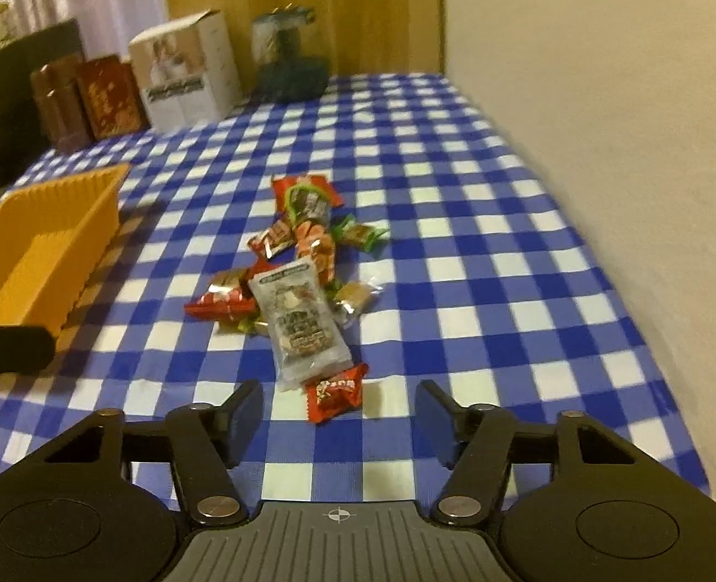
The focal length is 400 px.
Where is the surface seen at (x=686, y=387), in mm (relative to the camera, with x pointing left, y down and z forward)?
(-204, 59, 189)

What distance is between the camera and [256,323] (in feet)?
0.926

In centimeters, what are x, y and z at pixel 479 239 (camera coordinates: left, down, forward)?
(-10.3, -4.4, 33.5)

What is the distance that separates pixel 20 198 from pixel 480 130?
1.939 ft

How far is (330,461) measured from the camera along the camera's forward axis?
0.212 m

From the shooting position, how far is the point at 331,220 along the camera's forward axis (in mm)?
367

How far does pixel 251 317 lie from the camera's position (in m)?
0.283

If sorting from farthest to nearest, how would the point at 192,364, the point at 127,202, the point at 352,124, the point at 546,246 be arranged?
the point at 352,124 > the point at 127,202 > the point at 546,246 > the point at 192,364

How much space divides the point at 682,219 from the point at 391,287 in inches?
8.29

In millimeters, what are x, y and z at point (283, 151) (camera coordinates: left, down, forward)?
(90, -171, 480)

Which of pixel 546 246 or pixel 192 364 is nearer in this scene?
pixel 192 364

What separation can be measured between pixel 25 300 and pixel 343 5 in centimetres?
64.9

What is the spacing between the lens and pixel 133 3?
3.632 ft

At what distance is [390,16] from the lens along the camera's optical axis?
0.599 meters

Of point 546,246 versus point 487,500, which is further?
point 546,246

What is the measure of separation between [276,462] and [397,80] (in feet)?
2.112

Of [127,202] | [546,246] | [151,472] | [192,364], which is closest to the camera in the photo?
[151,472]

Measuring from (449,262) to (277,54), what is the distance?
1.478 feet

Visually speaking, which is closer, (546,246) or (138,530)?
(138,530)

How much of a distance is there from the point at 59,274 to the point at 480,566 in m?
0.381

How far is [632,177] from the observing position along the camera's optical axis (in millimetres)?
235

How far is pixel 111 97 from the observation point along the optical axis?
1.838ft

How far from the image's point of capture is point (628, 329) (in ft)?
0.826
